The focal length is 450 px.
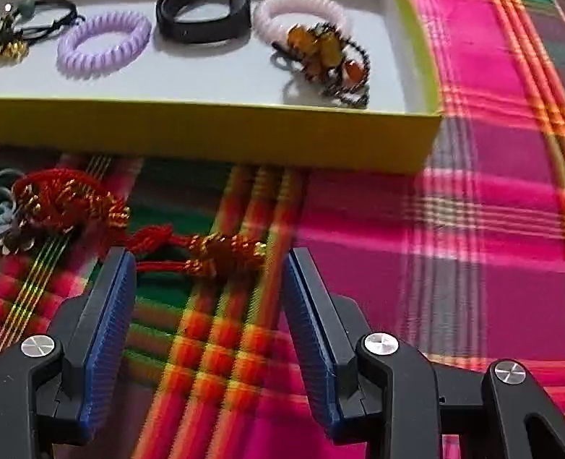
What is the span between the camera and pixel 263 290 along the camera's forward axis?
149 mm

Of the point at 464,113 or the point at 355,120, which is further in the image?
the point at 464,113

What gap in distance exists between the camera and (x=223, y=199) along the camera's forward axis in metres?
0.168

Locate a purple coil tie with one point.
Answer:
(103, 44)

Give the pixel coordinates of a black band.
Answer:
(204,8)

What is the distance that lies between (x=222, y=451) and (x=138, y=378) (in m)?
0.035

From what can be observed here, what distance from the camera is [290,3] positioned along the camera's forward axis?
9.19 inches

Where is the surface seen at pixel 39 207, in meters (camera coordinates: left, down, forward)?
(0.089, -0.006, 0.147)

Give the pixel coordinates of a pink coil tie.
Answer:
[298,4]

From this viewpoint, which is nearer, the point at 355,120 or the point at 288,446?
the point at 288,446

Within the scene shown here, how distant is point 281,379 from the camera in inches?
5.23

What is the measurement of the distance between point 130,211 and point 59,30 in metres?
0.151

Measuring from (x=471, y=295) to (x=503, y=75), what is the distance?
0.135 m

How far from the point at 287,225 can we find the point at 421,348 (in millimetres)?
66

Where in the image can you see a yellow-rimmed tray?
(150, 127)

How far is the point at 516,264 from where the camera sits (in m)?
0.155

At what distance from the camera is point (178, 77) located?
0.203 m

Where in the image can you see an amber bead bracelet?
(328,58)

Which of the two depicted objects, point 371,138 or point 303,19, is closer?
point 371,138

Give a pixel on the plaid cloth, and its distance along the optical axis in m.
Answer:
(498,242), 0.160 m

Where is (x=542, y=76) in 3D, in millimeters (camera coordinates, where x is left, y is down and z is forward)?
(-155, -78, 216)

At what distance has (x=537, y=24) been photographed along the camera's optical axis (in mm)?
247

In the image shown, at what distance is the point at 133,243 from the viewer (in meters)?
0.149
